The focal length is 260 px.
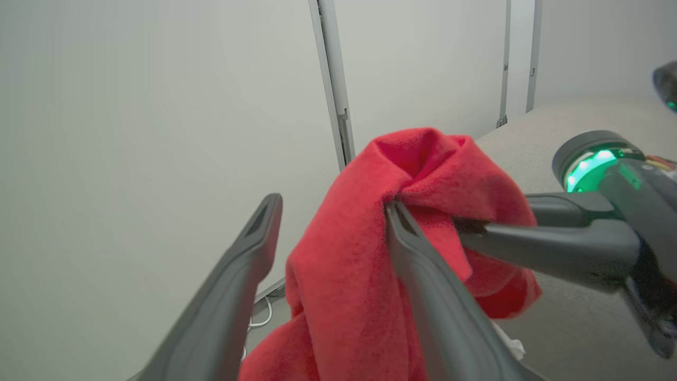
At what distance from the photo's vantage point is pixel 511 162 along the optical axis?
56.4 cm

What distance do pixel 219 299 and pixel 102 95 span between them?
22.93 inches

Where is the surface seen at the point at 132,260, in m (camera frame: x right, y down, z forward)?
(-0.440, 0.167, 0.535)

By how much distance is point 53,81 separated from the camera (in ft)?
1.321

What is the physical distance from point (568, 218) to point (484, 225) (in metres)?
0.040

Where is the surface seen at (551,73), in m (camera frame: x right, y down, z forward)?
(1.010, -0.516, 1.211)

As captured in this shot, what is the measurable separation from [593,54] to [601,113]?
53.4 cm

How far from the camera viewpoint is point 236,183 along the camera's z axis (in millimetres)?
637

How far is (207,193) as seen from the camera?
0.598m

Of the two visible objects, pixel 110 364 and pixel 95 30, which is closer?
pixel 95 30

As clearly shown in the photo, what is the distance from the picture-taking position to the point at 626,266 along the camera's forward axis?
0.083m

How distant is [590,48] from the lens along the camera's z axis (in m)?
1.038

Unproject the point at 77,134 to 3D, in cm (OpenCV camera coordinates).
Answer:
(-46.5, -8.4, 43.8)

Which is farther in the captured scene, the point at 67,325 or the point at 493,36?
the point at 493,36

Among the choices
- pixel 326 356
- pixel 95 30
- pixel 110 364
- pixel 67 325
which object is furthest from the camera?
pixel 110 364

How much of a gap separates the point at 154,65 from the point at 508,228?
61.8 cm

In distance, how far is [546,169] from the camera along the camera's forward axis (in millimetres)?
506

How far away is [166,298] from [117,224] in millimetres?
213

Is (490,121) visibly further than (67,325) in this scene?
Yes

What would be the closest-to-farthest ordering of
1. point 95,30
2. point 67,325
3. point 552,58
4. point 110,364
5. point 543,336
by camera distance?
1. point 543,336
2. point 95,30
3. point 67,325
4. point 110,364
5. point 552,58

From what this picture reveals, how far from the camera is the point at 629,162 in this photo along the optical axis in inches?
4.77

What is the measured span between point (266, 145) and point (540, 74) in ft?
4.560

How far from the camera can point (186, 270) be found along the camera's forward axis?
610 millimetres
